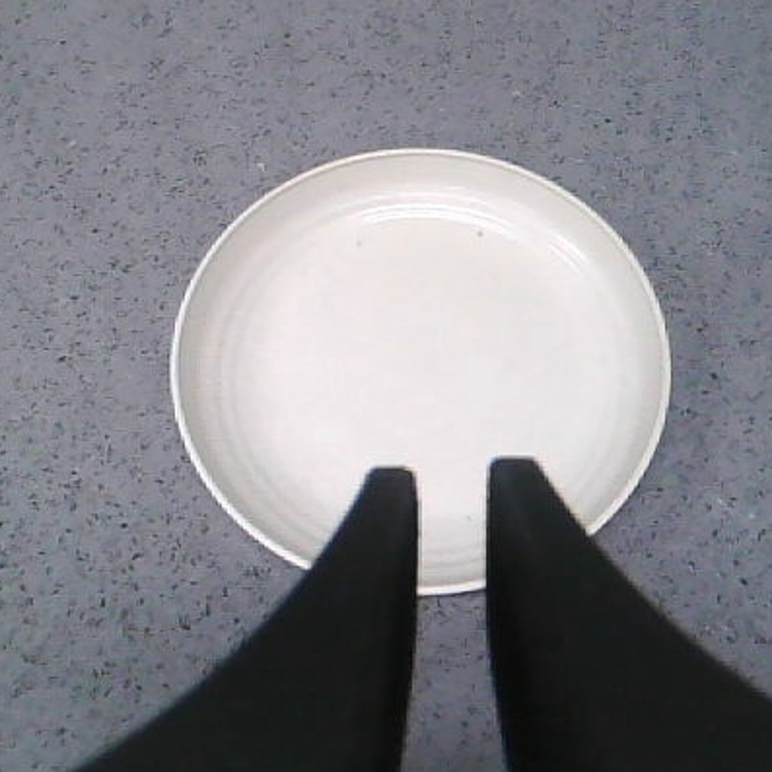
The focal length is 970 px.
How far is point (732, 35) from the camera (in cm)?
52.4
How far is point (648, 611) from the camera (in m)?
0.089
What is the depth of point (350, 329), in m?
0.407
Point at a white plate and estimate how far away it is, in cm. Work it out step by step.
Location: (421, 308)
Edge pixels: (180, 313), (662, 422)
Size in the image = sqrt((662 - 180)^2 + (422 - 313)^2) = 494 px
Actual size: about 19.3 cm
Distance = focal length * actual size / size in the image = 970 * 19.3 / 494 = 37.9 cm
